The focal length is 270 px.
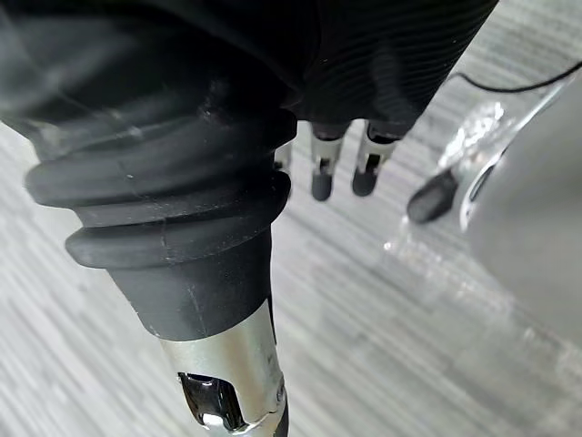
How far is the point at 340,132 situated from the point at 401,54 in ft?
0.194

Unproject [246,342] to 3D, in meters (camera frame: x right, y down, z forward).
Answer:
(-0.011, 0.035, 0.084)

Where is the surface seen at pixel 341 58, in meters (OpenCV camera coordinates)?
(0.013, -0.038, 0.061)

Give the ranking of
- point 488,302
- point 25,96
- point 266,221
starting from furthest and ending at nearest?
point 488,302 > point 266,221 > point 25,96

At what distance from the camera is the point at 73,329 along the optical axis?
3.097 feet

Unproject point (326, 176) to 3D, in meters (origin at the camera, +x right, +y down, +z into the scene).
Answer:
(0.029, -0.035, 0.182)

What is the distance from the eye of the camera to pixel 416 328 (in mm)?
560

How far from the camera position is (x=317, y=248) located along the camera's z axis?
613mm

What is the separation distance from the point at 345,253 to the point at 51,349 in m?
1.148

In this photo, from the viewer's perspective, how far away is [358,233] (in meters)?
0.582

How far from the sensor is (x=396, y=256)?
22.11 inches

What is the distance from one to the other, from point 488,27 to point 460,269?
463 mm

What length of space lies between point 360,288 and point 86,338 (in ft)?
3.043

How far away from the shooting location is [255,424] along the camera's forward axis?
0.304ft

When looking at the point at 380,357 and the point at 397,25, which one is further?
the point at 380,357

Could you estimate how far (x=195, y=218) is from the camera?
6.1cm

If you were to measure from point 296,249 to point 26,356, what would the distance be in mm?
1243

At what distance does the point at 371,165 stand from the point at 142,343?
2.968 feet

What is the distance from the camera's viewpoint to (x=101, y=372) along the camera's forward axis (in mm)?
925

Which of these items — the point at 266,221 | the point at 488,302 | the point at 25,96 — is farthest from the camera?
the point at 488,302

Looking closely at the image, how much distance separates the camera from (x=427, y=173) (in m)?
0.543

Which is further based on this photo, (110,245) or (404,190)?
(404,190)

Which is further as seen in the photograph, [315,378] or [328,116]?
[315,378]
